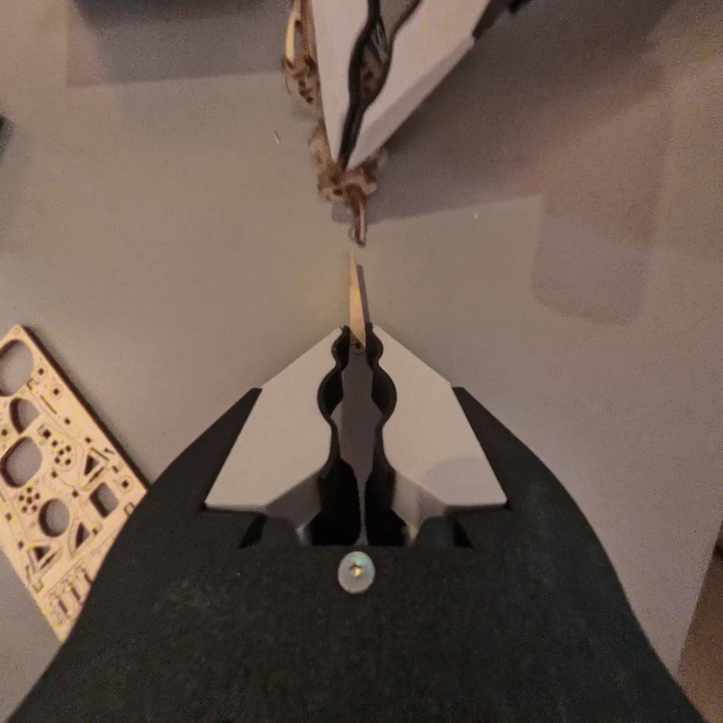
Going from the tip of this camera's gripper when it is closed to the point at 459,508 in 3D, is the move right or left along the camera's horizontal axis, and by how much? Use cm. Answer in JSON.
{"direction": "right", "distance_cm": 2.0}

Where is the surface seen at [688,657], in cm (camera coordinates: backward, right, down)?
(-13.0, 14.0, 12.7)

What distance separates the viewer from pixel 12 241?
19.9 cm

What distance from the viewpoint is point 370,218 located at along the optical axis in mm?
167

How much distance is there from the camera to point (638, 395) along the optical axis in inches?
5.56

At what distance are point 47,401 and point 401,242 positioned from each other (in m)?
0.227

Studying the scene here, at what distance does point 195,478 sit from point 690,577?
0.668ft

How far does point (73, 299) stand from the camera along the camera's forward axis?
0.189 metres

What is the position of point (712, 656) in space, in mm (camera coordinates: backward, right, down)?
(-130, 150, 126)

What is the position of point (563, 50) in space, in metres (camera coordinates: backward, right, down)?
(-0.158, 0.105, -0.162)

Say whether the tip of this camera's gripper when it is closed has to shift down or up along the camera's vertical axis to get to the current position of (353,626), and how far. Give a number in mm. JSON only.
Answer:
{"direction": "down", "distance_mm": 53}

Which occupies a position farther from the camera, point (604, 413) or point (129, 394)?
point (129, 394)

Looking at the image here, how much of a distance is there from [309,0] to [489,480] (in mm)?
200

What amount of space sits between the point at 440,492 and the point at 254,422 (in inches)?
2.01

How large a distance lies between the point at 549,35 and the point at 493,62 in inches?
1.19

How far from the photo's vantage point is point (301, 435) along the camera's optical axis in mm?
80

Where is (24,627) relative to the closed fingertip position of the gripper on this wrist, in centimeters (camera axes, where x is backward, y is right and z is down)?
(-2.1, -19.3, 16.6)

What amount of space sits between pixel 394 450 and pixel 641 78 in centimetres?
22.3

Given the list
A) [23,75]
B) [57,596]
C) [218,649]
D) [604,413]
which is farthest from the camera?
[23,75]

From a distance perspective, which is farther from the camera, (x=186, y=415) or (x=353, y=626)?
(x=186, y=415)

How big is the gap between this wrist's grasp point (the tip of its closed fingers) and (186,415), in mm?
110

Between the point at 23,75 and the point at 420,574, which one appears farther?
the point at 23,75

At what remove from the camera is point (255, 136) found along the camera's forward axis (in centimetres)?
18.1

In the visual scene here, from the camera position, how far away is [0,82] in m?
0.212

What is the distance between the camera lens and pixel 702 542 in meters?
0.133

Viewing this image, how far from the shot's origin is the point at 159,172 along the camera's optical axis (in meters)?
0.188

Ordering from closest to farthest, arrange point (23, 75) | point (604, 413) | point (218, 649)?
point (218, 649) < point (604, 413) < point (23, 75)
